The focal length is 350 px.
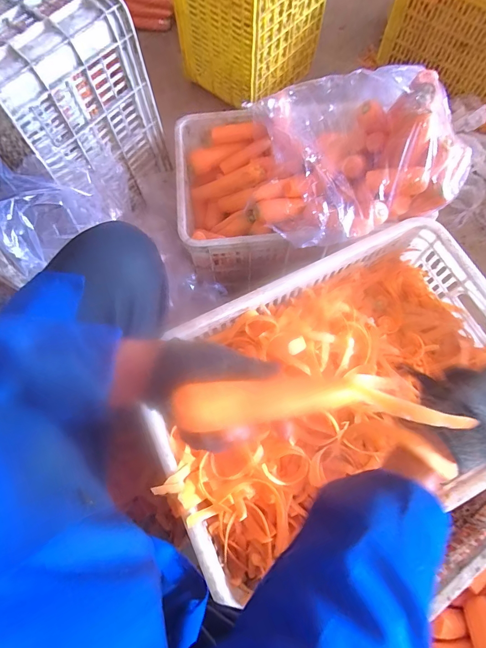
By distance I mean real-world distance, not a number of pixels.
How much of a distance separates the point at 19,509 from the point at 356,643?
23.9 cm

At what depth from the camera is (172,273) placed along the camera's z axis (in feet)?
2.567

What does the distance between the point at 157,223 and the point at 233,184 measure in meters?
0.202

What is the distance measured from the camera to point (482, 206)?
3.484 ft

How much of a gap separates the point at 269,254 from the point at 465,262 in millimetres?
370

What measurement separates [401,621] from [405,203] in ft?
1.995

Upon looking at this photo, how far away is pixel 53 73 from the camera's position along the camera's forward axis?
562 mm

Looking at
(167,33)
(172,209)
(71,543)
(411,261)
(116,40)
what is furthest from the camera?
(167,33)

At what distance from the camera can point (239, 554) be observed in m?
0.521

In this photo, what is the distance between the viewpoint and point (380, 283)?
2.376 feet

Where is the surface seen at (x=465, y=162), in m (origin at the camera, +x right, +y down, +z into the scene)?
(0.383, -0.279, 0.596)

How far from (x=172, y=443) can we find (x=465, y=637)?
0.555m

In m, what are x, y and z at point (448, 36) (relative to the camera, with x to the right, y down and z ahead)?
(0.642, -0.898, 1.079)

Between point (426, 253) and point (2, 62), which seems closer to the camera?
point (2, 62)

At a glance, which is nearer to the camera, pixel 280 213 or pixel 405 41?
pixel 280 213

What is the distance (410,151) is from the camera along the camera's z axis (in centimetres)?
58.4

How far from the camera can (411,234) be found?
67.6 cm

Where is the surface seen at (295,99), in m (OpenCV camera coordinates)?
(0.098, -0.417, 0.640)

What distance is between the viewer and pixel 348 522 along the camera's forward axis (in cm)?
28.5

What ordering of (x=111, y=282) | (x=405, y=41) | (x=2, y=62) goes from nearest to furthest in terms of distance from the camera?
(x=111, y=282) → (x=2, y=62) → (x=405, y=41)

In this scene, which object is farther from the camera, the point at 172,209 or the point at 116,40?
the point at 172,209

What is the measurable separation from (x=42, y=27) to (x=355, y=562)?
0.834 metres

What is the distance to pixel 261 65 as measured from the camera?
1.023 m
